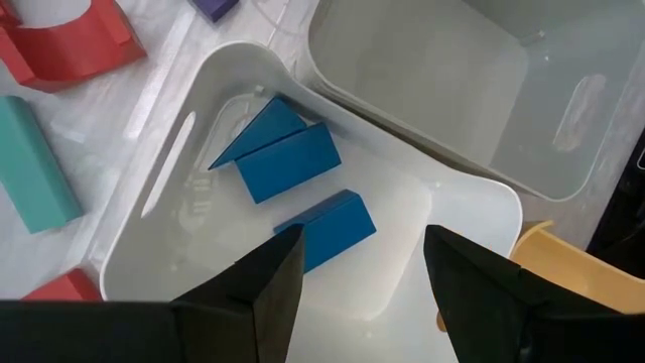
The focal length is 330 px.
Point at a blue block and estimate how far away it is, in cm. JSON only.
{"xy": [300, 156], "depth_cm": 20.5}
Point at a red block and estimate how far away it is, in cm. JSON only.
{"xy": [73, 287], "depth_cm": 19.6}
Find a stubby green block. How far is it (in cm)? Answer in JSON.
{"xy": [32, 177], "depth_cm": 18.3}
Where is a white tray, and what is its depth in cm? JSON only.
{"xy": [196, 226], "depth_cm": 22.2}
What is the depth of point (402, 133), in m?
0.18
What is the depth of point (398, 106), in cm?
25.1
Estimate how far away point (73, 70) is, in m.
0.18
